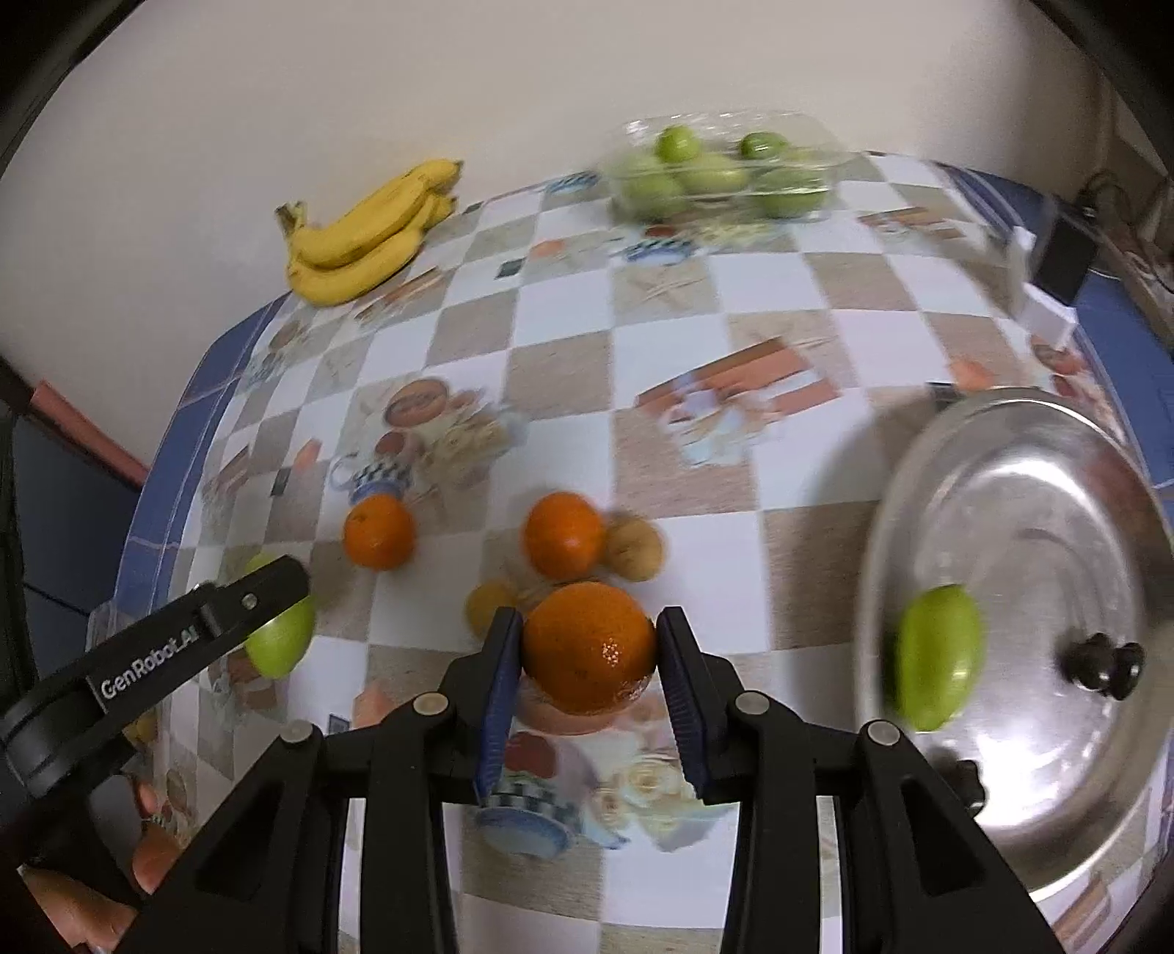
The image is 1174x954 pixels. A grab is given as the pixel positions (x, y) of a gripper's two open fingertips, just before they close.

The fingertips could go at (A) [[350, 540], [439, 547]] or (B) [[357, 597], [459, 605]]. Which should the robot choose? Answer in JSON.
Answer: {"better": "A", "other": "misses"}

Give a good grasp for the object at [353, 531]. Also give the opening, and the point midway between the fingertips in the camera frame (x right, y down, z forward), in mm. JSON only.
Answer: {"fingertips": [[360, 575], [419, 499]], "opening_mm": 55, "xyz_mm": [-107, 18, 228]}

